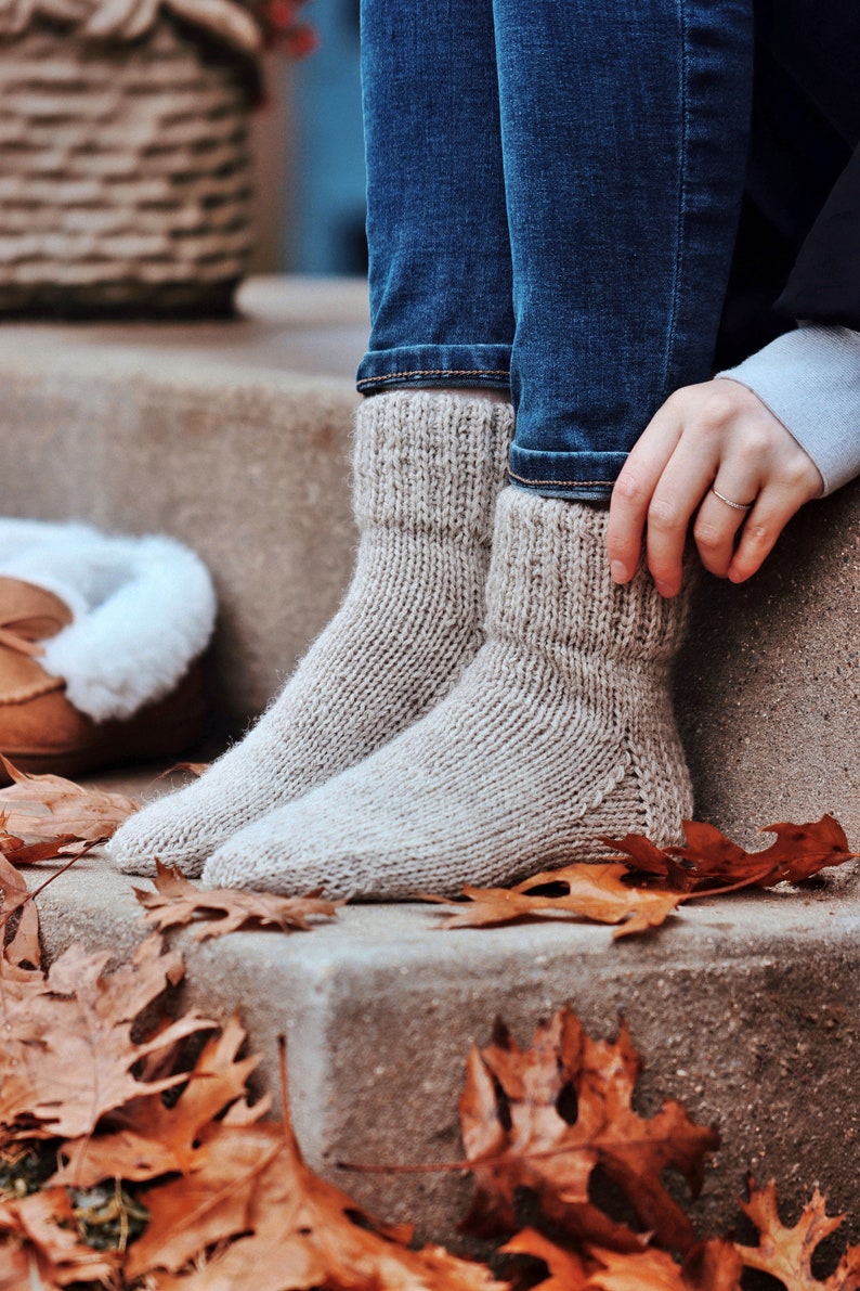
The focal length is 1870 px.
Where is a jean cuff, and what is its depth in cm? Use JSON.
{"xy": [434, 366], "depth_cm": 101.3}
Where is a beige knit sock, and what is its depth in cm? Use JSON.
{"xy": [506, 740], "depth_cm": 97.4}
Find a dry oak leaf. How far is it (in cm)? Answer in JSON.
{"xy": [574, 903], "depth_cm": 89.6}
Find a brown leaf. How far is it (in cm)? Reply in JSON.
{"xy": [574, 1136], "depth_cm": 81.1}
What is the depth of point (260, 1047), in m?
0.829
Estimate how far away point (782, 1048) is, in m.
0.882
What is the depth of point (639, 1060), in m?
0.839
